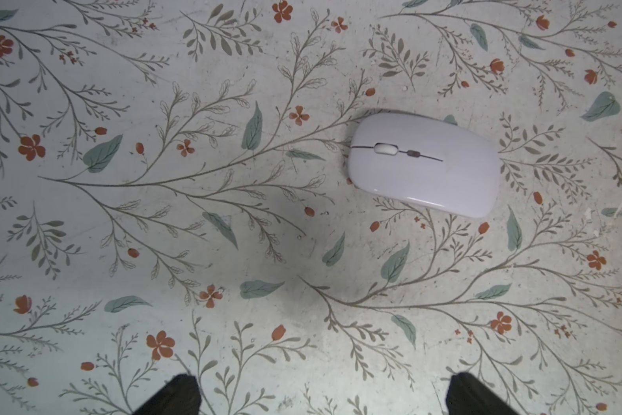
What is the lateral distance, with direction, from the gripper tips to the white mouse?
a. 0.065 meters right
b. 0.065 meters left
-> a. 0.065 meters right
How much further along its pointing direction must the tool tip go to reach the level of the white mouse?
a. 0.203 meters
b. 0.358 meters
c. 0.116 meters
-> c. 0.116 meters
